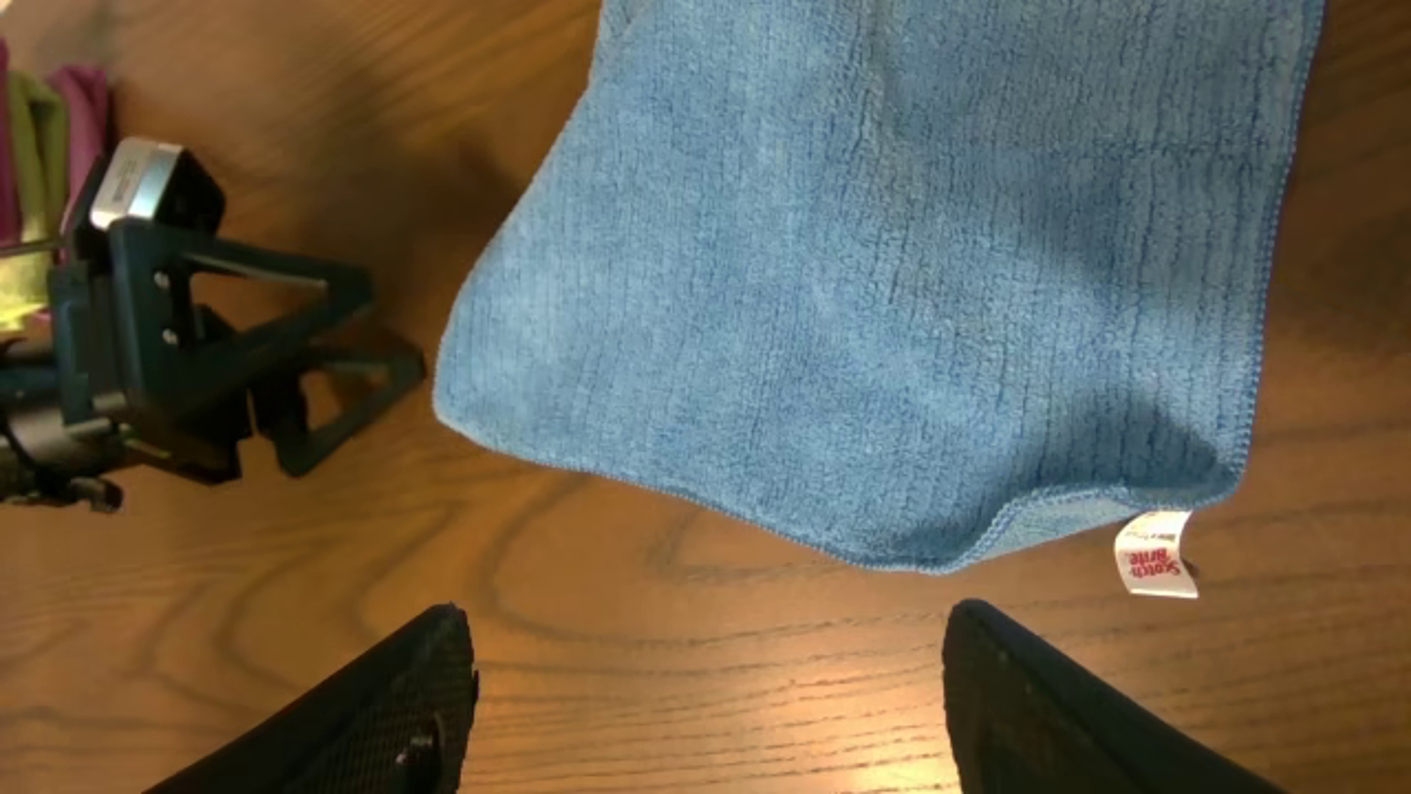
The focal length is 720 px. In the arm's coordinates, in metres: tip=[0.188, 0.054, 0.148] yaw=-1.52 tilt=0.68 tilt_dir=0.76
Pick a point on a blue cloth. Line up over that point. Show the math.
Blue cloth: at (860, 307)
Where the gripper would land: (924, 529)
Gap right in the image ≈ -0.021 m
Gap up in the image ≈ 0.075 m
Image right, in the arm's axes = (cos(yaw), sin(yaw)) = (cos(-1.52), sin(-1.52)) = (0.051, -0.999)
Image up, in the arm's axes = (-sin(yaw), cos(yaw)) = (0.999, 0.051)
Move = gap right × image right + gap up × image up = -0.021 × (0.051, -0.999) + 0.075 × (0.999, 0.051) = (0.074, 0.025) m
Target = tip + move = (0.188, 0.054) + (0.074, 0.025) = (0.262, 0.079) m
Length of the move = √(0.074² + 0.025²) = 0.078 m
Lined up before the move (within 0.02 m)? 0.078 ≥ 0.02, so no
